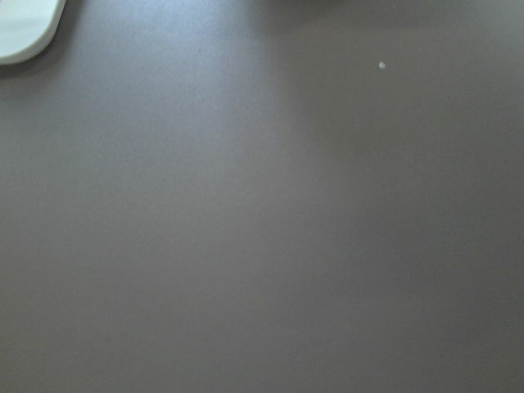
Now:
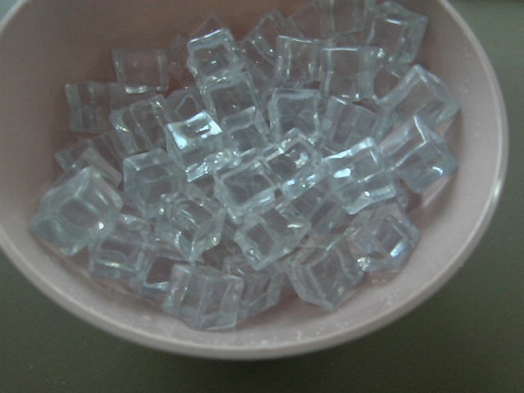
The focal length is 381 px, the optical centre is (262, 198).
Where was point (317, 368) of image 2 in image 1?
out of view
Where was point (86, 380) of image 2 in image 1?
out of view
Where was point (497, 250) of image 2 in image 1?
out of view
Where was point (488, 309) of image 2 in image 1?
out of view
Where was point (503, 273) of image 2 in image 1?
out of view
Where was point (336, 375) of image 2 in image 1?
out of view
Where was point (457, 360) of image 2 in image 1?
out of view
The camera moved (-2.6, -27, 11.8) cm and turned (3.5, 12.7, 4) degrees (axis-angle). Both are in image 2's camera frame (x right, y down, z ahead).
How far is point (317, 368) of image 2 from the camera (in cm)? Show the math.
In image 1: out of view, so can't triangulate
Estimated depth ≈ 19.6 cm
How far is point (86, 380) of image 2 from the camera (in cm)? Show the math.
In image 1: out of view, so can't triangulate
Estimated depth ≈ 18.8 cm
